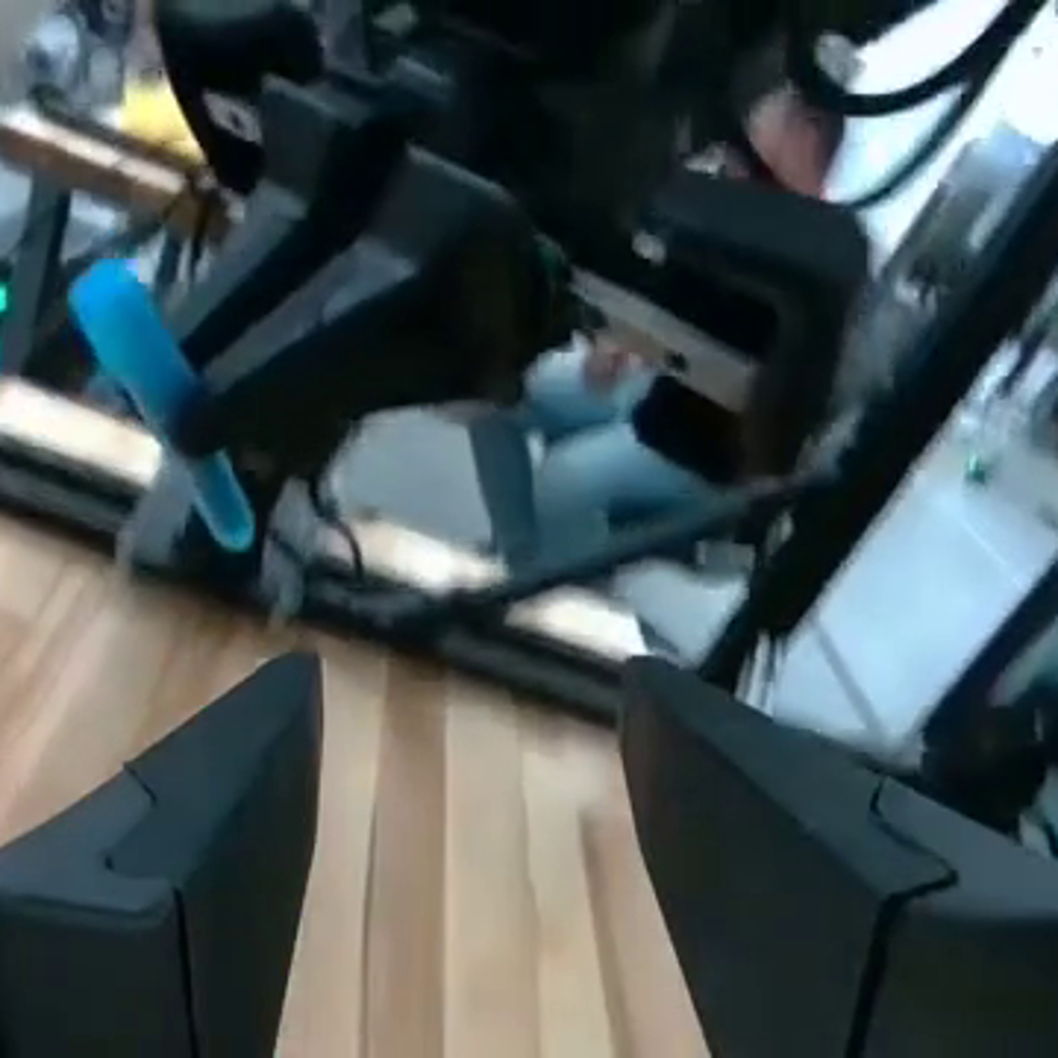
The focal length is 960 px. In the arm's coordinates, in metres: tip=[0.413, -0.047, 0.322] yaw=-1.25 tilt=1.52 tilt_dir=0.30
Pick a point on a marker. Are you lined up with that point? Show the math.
Marker: pixel (163, 398)
Going straight down, the gripper lands: below the image
Error right in the image ≈ -0.057 m
Error up in the image ≈ 0.085 m
Image right, in the arm's axes = (cos(yaw), sin(yaw)) = (cos(-1.25), sin(-1.25)) = (0.315, -0.949)
Image up, in the arm's axes = (-sin(yaw), cos(yaw)) = (0.949, 0.315)
Move = error right × image right + error up × image up = -0.057 × (0.315, -0.949) + 0.085 × (0.949, 0.315) = (0.063, 0.081) m
New position = tip + move = (0.413, -0.047) + (0.063, 0.081) = (0.476, 0.034) m
Length of the move = √(0.063² + 0.081²) = 0.103 m
Lined up (within 0.02 m)? 0.103 ≥ 0.02, so no
